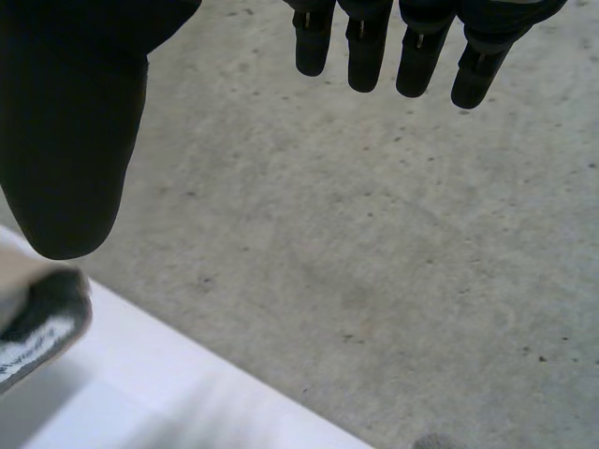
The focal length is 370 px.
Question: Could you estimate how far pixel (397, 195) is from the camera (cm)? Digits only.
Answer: 48.8

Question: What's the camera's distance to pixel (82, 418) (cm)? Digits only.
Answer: 25.7

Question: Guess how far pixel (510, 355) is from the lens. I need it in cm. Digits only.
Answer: 47.6

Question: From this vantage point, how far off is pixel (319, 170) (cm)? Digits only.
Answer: 49.3

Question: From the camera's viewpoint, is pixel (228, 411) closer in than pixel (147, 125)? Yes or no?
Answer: Yes

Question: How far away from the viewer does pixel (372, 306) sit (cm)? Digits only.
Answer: 48.4

